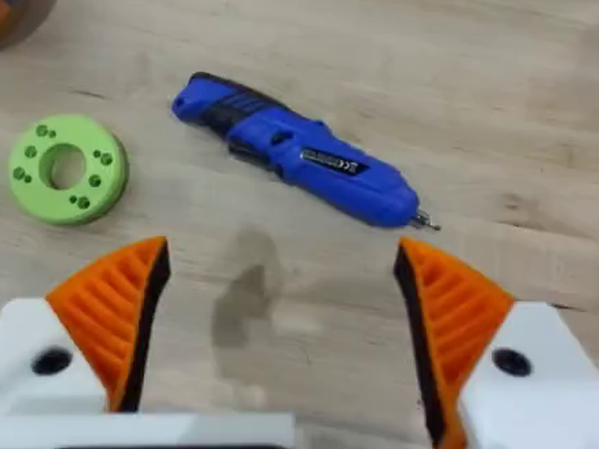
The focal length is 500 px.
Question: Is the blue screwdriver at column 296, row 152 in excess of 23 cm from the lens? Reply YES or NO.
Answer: YES.

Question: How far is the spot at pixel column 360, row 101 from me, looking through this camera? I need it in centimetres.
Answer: 40.5 cm.

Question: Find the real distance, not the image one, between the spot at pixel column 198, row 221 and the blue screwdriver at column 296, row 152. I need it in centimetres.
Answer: 10.3 cm.

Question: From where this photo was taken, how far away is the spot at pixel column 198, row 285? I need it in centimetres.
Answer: 40.1 cm.

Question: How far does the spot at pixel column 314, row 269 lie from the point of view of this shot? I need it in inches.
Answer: 16.1 in.

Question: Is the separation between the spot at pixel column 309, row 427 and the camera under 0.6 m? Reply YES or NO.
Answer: YES.

